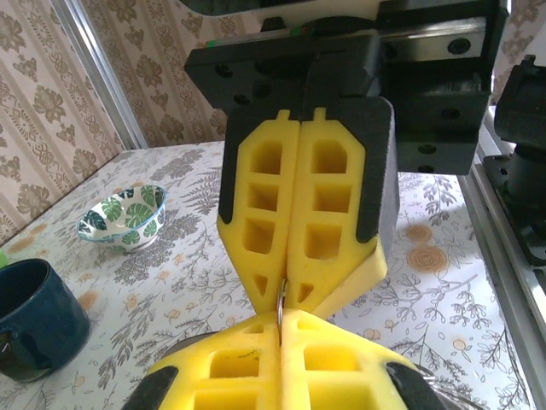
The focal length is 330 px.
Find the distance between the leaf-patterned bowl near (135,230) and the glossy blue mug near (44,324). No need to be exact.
approximately 0.14 m

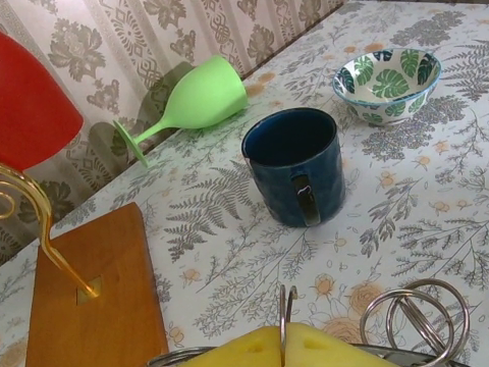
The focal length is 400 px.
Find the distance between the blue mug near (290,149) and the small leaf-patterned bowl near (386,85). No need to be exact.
approximately 0.19 m

